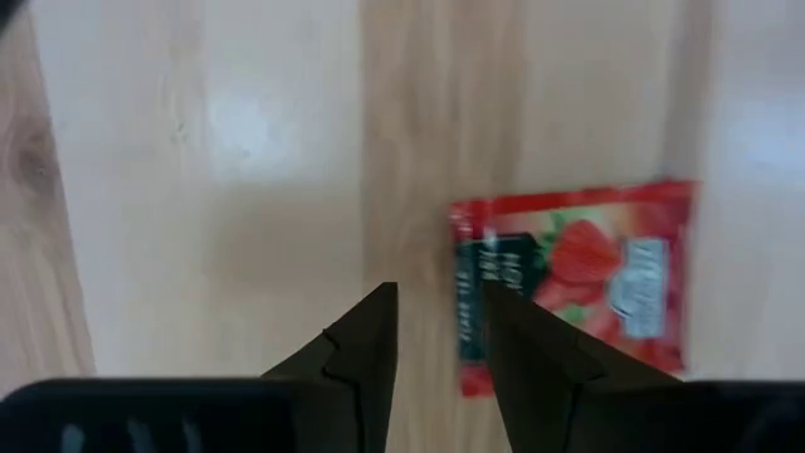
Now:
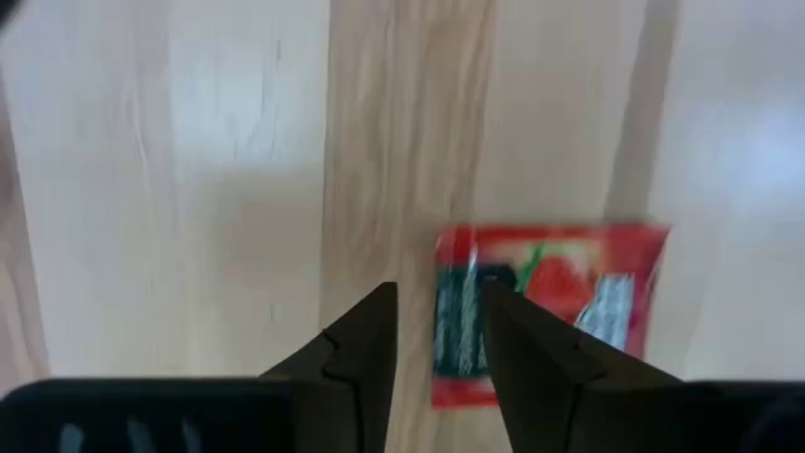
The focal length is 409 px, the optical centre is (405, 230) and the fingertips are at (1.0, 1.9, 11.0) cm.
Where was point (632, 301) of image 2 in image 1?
[666, 271]
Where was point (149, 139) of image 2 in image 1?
[184, 131]
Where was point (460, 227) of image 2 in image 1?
[474, 200]
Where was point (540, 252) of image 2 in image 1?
[563, 219]
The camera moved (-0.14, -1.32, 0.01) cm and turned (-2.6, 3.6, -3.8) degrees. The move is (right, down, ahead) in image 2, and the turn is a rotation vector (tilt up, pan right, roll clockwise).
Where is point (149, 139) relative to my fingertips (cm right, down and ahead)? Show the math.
Same point in image 1: (184, 131)
Lens distortion: small
Without the rotation = (184, 131) rotated by (2.6, -3.6, 3.8) degrees = (155, 91)
Disparity in y = 91 - 139 = -48 px
Pixels from centre = 91 - 230 = -139 px
Depth = (focal length * move down - pixels from centre * move ahead) / disparity = (409 * (-1.32) - (-139) * 0.01) / (-48) = (-539.88 - (-1.39)) / (-48) = -538.49 / (-48) = 11.2 cm
Right of the camera = (x - centre x) * depth / focal length = (149 - 405) * 11.2 / 409 = -7.0 cm
Down from the camera = (y - centre y) * depth / focal length = (139 - 230) * 11.2 / 409 = -2.5 cm
Offset = (right, down, depth) - fingertips = (-7.0, -2.5, 11.2) - (1.0, 1.9, 11.0) = (-8.0, -4.4, 0.2) cm
Between the fingers? no
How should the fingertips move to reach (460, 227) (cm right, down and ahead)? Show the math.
Same point in image 1: (474, 200)
Lens distortion: small
Without the rotation = (474, 200) rotated by (2.6, -3.6, 3.8) degrees = (450, 185)
Disparity in y = 185 - 227 = -42 px
Pixels from centre = 185 - 230 = -45 px
Depth = (focal length * move down - pixels from centre * move ahead) / disparity = (409 * (-1.32) - (-45) * 0.01) / (-42) = (-539.88 - (-0.45)) / (-42) = -539.43 / (-42) = 12.8 cm
Right of the camera = (x - centre x) * depth / focal length = (460 - 405) * 12.8 / 409 = 1.7 cm
Down from the camera = (y - centre y) * depth / focal length = (227 - 230) * 12.8 / 409 = -0.1 cm
Offset = (right, down, depth) - fingertips = (1.7, -0.1, 12.8) - (1.0, 1.9, 11.0) = (0.7, -2.0, 1.8) cm
Between the fingers? no
